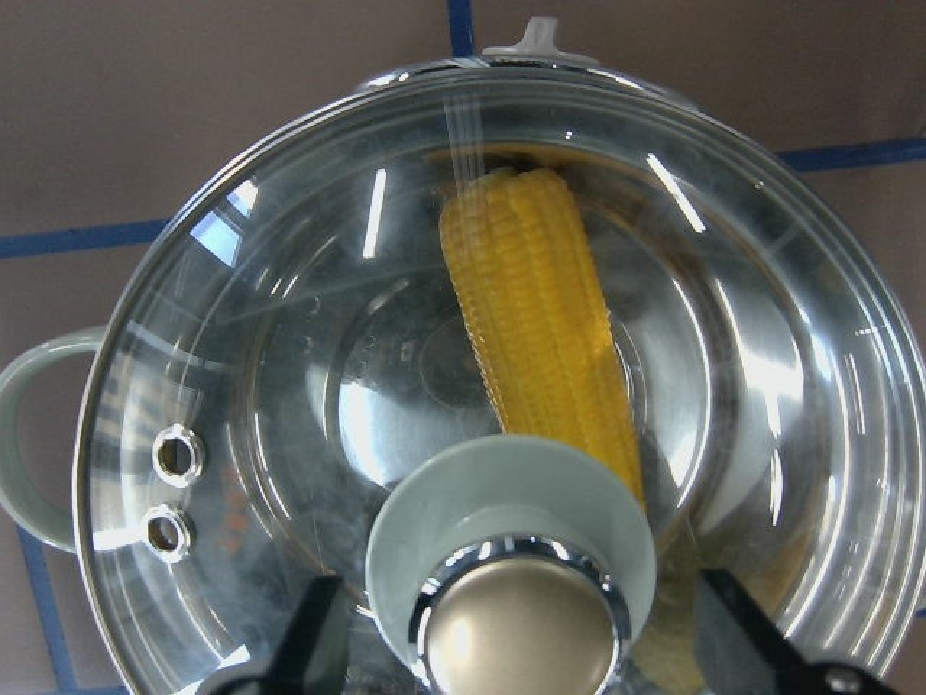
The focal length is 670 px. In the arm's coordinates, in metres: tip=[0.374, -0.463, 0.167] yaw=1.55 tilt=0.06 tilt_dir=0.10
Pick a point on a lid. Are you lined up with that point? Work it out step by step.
Lid: pixel (284, 368)
Where the gripper would land: (517, 594)
Gap right in the picture ≈ -0.081 m
Gap up in the picture ≈ 0.035 m
Picture right, in the arm's axes = (cos(yaw), sin(yaw)) = (cos(1.55), sin(1.55)) = (0.021, 1.000)
Picture up, in the arm's axes = (-sin(yaw), cos(yaw)) = (-1.000, 0.021)
Move = gap right × picture right + gap up × picture up = -0.081 × (0.021, 1.000) + 0.035 × (-1.000, 0.021) = (-0.037, -0.080) m
Goal = tip + move = (0.374, -0.463) + (-0.037, -0.080) = (0.337, -0.543) m
Distance to move = √((-0.037)² + (-0.080)²) = 0.088 m
Lined up (within 0.02 m)? 0.088 ≥ 0.02, so no
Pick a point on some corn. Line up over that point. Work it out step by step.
Corn: pixel (512, 232)
Where the gripper would land: (517, 594)
Gap right in the picture ≈ 0.003 m
Gap up in the picture ≈ 0.086 m
Picture right, in the arm's axes = (cos(yaw), sin(yaw)) = (cos(1.55), sin(1.55)) = (0.021, 1.000)
Picture up, in the arm's axes = (-sin(yaw), cos(yaw)) = (-1.000, 0.021)
Move = gap right × picture right + gap up × picture up = 0.003 × (0.021, 1.000) + 0.086 × (-1.000, 0.021) = (-0.086, 0.005) m
Goal = tip + move = (0.374, -0.463) + (-0.086, 0.005) = (0.288, -0.458) m
Distance to move = √((-0.086)² + 0.005²) = 0.086 m
Lined up to begin with (within 0.02 m)? 0.086 ≥ 0.02, so no
